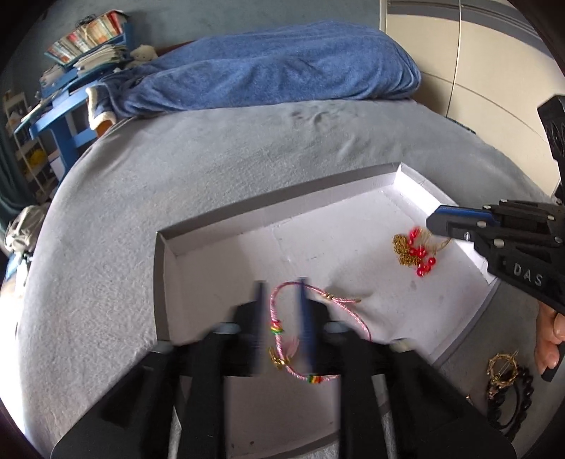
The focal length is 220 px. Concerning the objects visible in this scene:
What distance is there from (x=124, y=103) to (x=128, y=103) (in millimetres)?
15

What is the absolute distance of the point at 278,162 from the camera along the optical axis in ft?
1.042

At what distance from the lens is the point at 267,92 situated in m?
0.650

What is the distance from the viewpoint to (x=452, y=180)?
0.291m

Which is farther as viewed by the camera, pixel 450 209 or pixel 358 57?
pixel 358 57

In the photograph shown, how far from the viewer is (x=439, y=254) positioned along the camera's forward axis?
0.183m

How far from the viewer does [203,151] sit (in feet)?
1.162

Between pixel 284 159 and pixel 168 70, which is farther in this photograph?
pixel 168 70

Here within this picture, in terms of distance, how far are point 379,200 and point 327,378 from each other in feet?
0.663

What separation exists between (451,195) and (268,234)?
0.946 ft

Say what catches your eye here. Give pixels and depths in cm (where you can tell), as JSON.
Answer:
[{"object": "white tray", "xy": [166, 282], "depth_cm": 15.1}, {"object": "pink cord bracelet", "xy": [279, 344]}, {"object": "grey bedspread", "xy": [176, 170], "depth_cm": 31.5}, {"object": "black bead bracelet", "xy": [512, 398]}]

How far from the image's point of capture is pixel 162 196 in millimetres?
269

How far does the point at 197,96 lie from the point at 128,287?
70.9 cm

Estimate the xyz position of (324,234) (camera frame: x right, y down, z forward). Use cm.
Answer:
(4.1, 0.1, 20.8)

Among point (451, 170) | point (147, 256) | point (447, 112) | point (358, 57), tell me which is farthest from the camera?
point (447, 112)

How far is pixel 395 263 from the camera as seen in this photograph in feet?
0.592

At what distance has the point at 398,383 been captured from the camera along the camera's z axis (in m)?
0.052

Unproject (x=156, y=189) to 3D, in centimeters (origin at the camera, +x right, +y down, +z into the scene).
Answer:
(-18.7, -6.5, 28.1)
